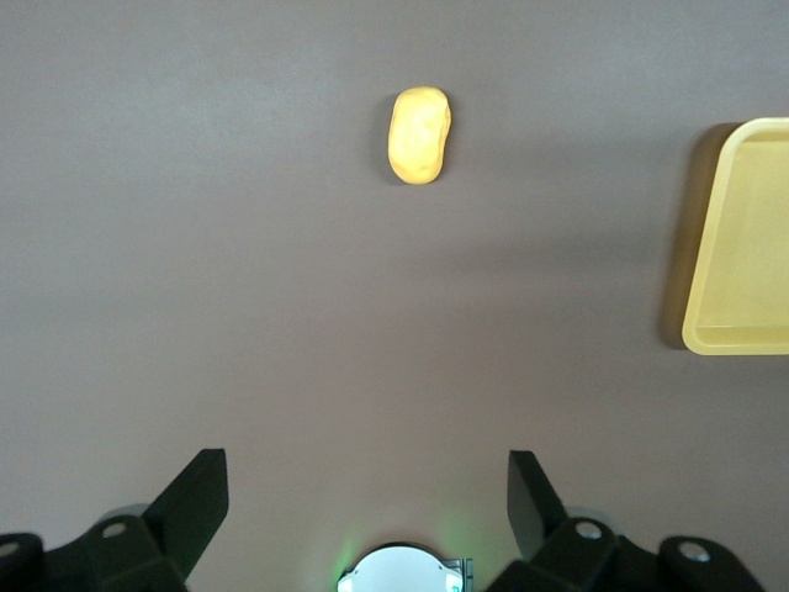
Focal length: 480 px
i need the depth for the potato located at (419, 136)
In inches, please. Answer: 17.4
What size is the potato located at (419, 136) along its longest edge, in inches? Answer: 3.5
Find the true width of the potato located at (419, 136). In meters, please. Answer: 0.056
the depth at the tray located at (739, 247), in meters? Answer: 0.528
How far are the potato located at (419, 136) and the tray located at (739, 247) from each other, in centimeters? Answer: 38.2
